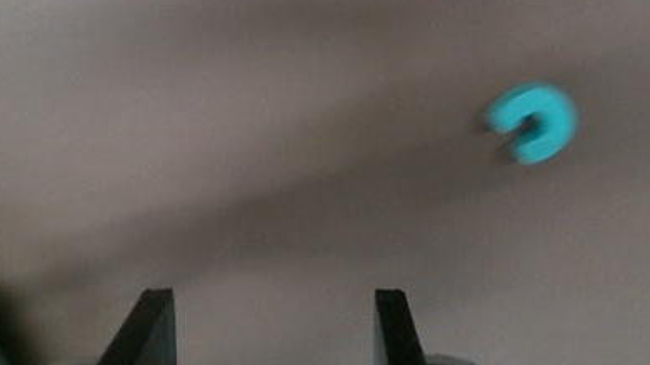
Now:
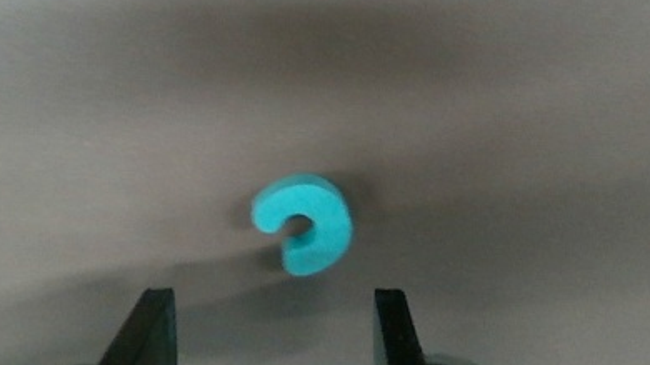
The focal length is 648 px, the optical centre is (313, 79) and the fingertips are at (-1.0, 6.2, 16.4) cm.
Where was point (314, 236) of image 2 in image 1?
[544, 130]
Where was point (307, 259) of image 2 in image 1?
[539, 149]
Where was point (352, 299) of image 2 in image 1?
[573, 179]
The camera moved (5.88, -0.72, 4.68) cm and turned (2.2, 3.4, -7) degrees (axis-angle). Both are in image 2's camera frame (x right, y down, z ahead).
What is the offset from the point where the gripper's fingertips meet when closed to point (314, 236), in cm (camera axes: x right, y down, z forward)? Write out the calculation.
Same point in image 1: (544, 130)
Lens distortion: small
Corrected for the turn = (544, 130) rotated by (-2.2, -3.4, 7) degrees = (493, 179)
Shift in x = 493 - 314 = 179 px
Pixels from centre = 493 - 313 = 180 px
Depth = (focal length × move right - pixels from centre × move ahead) / shift = (648 × 5.88 - 180 × 4.68) / 179 = (3810.24 - 842.4) / 179 = 2967.84 / 179 = 16.6 cm
Right of the camera = (x - centre x) × depth / focal length = (314 - 313) × 16.6 / 648 = 0.0 cm
Down from the camera = (y - centre y) × depth / focal length = (236 - 79) × 16.6 / 648 = 4.0 cm
Offset = (right, down, depth) - fingertips = (0.0, 4.0, 16.6) - (-1.0, 6.2, 16.4) = (1.0, -2.2, 0.2) cm
If I closed now, would that point be between the fingertips? no
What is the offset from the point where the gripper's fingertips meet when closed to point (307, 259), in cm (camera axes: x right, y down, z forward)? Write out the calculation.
Same point in image 1: (539, 149)
Lens distortion: small
Corrected for the turn = (539, 149) rotated by (-2.2, -3.4, 7) degrees = (486, 197)
Shift in x = 486 - 307 = 179 px
Pixels from centre = 486 - 313 = 173 px
Depth = (focal length × move right - pixels from centre × move ahead) / shift = (648 × 5.88 - 173 × 4.68) / 179 = (3810.24 - 809.64) / 179 = 3000.6 / 179 = 16.8 cm
Right of the camera = (x - centre x) × depth / focal length = (307 - 313) × 16.8 / 648 = -0.2 cm
Down from the camera = (y - centre y) × depth / focal length = (259 - 79) × 16.8 / 648 = 4.7 cm
Offset = (right, down, depth) - fingertips = (-0.2, 4.7, 16.8) - (-1.0, 6.2, 16.4) = (0.8, -1.5, 0.4) cm
If I closed now, would that point be between the fingertips? maybe
